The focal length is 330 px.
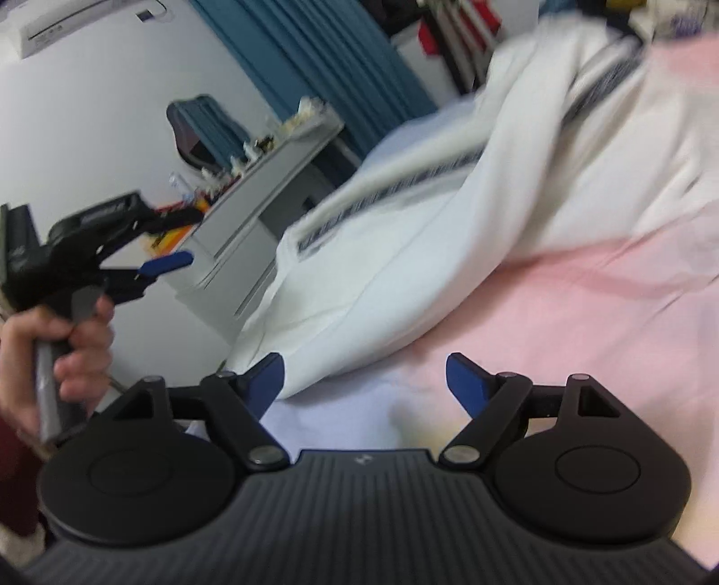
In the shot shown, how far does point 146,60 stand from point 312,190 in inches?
53.98

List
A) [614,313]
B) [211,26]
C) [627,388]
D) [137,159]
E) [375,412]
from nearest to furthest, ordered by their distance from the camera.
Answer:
[627,388] < [614,313] < [375,412] < [137,159] < [211,26]

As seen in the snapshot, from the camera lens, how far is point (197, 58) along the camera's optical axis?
1.52m

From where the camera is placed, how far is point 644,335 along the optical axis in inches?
6.25

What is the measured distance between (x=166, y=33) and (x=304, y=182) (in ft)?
4.59

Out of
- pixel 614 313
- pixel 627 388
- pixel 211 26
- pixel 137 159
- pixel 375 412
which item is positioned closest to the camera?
pixel 627 388

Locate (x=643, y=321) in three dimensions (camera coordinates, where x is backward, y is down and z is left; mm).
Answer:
(-164, 25, -184)

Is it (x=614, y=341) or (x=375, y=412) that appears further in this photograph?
(x=375, y=412)

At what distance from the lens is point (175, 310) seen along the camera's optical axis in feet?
4.56

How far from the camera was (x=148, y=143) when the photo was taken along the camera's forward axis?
1.30 meters

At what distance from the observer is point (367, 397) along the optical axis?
26.0 cm

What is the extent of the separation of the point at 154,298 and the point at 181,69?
52.22 inches

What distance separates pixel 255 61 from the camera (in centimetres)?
166.4

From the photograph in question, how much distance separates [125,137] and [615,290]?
1843mm

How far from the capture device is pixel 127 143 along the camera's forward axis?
1.22 meters

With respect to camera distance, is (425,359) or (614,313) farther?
(425,359)

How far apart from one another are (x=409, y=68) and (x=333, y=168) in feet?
2.65

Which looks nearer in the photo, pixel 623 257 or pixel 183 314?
pixel 623 257

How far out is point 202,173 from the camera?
1458 mm

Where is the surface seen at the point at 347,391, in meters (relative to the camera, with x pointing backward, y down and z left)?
(-0.273, 0.092, 0.016)

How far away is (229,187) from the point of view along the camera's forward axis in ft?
4.38

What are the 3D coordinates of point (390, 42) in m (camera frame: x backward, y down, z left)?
(-1.399, -1.234, -0.123)

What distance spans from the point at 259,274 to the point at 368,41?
1.26 metres
